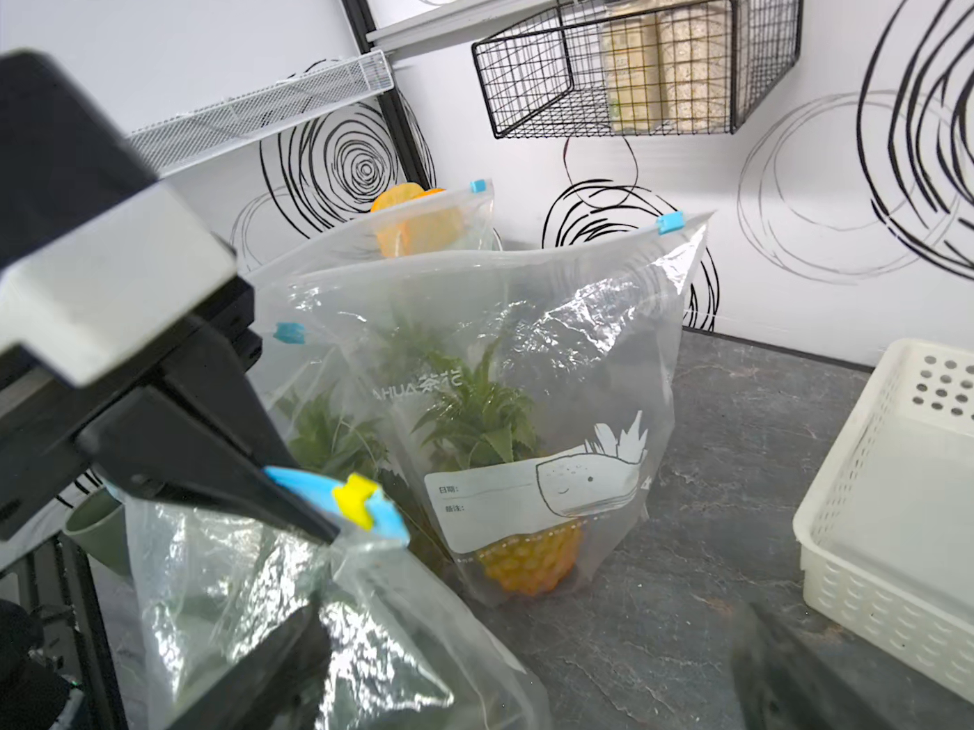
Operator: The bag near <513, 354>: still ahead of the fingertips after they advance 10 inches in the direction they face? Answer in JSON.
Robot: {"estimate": false}
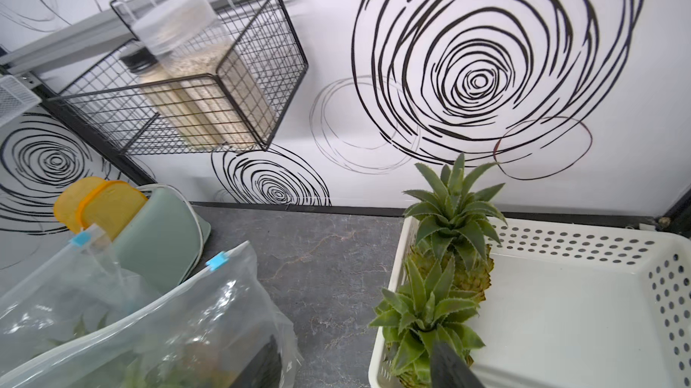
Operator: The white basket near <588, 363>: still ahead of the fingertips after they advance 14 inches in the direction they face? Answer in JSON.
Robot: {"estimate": false}
